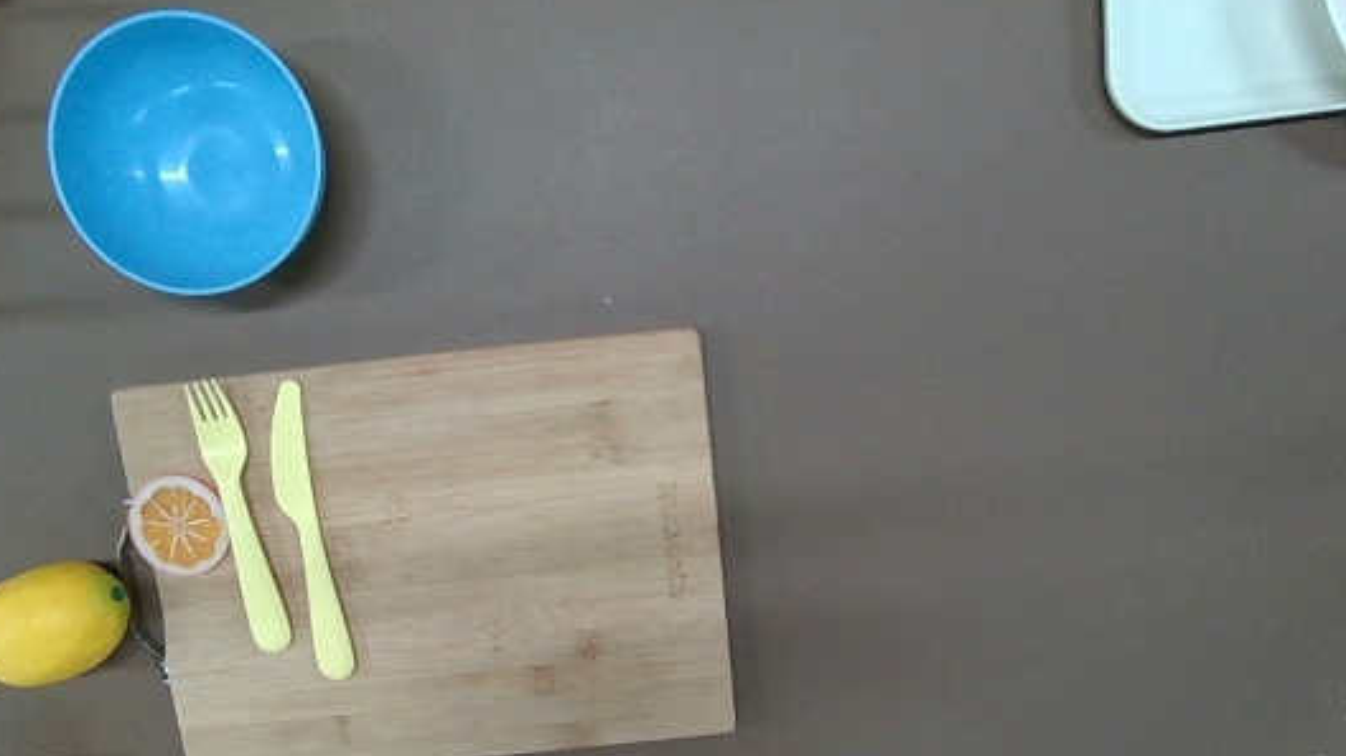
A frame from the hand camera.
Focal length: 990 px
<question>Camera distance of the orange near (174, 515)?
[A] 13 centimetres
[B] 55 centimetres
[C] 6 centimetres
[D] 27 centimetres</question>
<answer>B</answer>
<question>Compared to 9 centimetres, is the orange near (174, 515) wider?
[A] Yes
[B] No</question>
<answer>B</answer>
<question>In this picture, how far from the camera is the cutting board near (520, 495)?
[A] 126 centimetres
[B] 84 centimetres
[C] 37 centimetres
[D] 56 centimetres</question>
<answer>D</answer>
